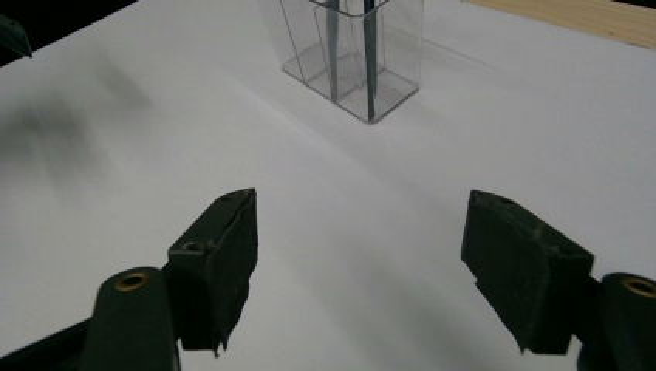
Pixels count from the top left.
### How far is the point at [307, 320] from the point at [129, 170]? (in mm) No need to be exact.
Approximately 210 mm.

### How far is the point at [505, 272] from the point at [195, 342]? (in mm) No need to be exact.
Approximately 71 mm.

### How far is the point at [520, 313] from the point at [410, 255]? (in mm) No need to be exact.
Approximately 119 mm.

### Which of the point at [129, 170] and the point at [410, 255] is the camera farther from?
The point at [129, 170].

### how far away is the point at [505, 272] from the camera in this shot
(in mm) No need to be exact.
Approximately 80 mm.

### Which is closest to the camera between the point at [307, 320] and the point at [520, 313]?
The point at [520, 313].

### Where along the depth axis is the point at [195, 342], counting from the camera? (in mm) No need to be exact.
Approximately 69 mm.

### Can you tell how far the point at [418, 31] is from the camera? (in mm) No need to be exact.
Approximately 233 mm.

